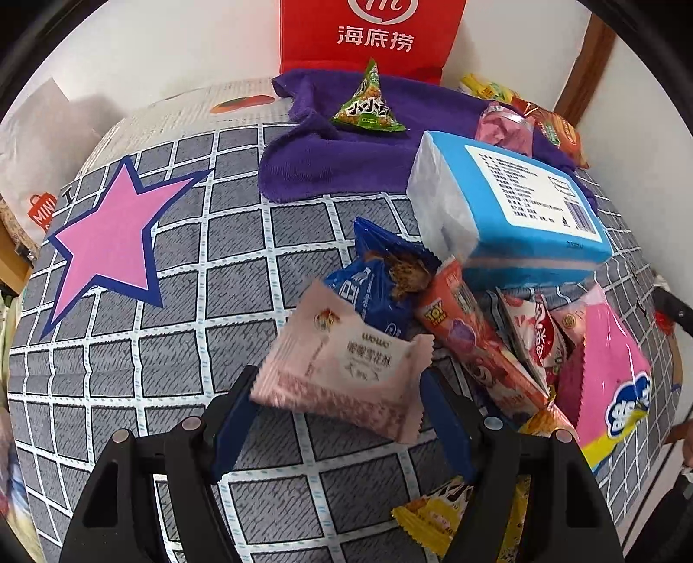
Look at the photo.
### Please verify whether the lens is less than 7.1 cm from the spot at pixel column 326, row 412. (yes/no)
No

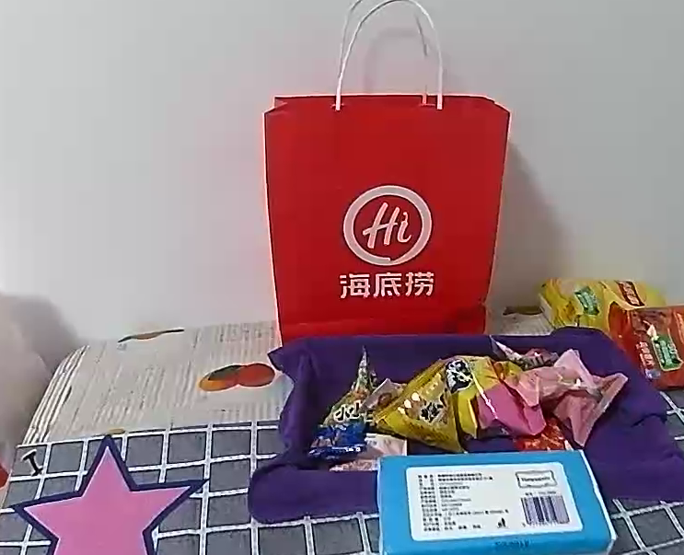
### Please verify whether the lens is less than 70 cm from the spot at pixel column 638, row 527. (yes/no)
Yes

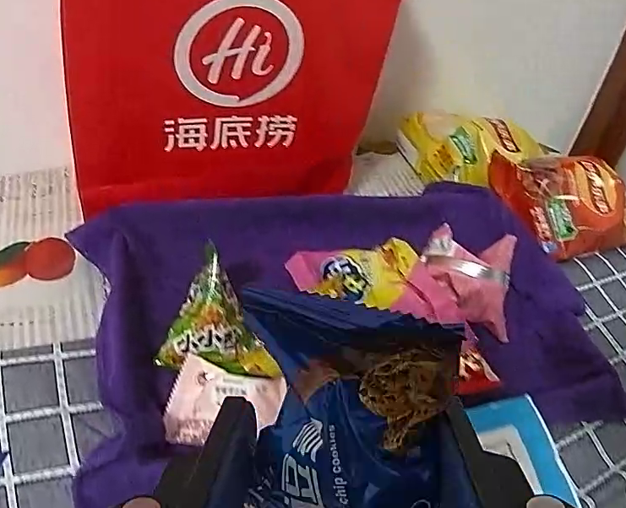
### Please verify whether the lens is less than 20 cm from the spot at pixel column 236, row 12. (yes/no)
No

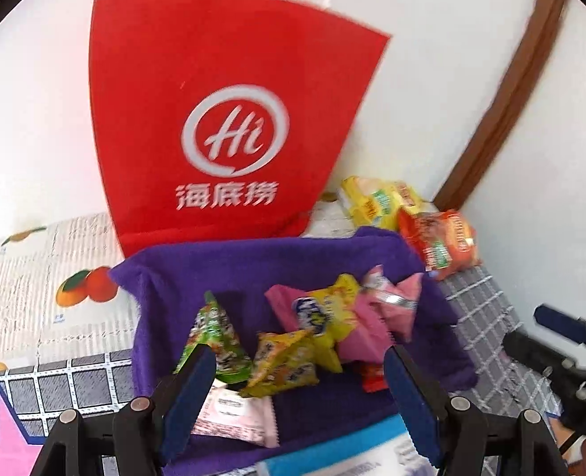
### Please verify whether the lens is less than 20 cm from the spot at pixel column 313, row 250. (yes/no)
No

